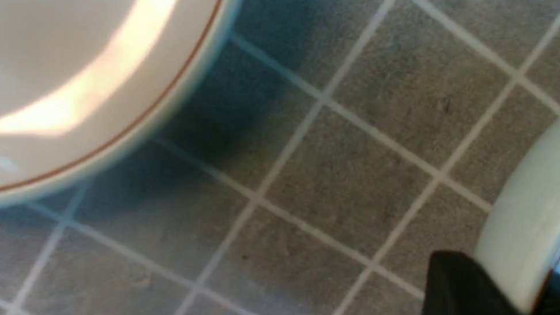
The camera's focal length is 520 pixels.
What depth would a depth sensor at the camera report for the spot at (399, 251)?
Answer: about 17.7 cm
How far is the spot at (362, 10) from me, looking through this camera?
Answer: about 15.0 cm
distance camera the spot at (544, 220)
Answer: about 9.1 cm
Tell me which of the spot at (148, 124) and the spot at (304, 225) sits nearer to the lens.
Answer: the spot at (148, 124)
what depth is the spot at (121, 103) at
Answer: about 13.9 cm
